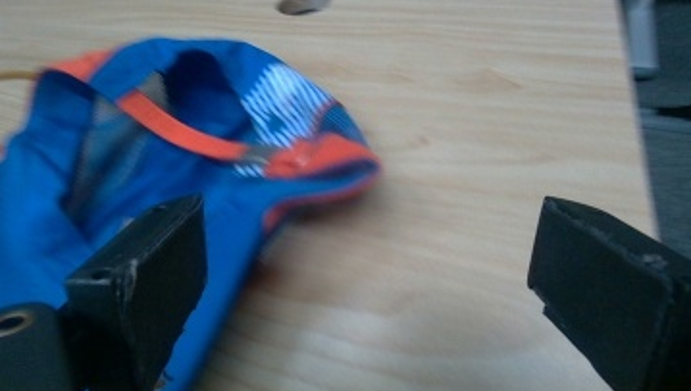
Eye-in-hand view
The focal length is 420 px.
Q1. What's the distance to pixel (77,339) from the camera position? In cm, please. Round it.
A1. 6cm

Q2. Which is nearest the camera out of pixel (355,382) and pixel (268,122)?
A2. pixel (355,382)

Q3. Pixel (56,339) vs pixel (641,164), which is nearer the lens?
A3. pixel (56,339)

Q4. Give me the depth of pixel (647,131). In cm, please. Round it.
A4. 104cm

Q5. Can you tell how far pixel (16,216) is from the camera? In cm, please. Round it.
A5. 21cm

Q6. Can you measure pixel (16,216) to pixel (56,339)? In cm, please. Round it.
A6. 20cm

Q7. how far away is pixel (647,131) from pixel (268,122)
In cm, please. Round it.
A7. 112cm

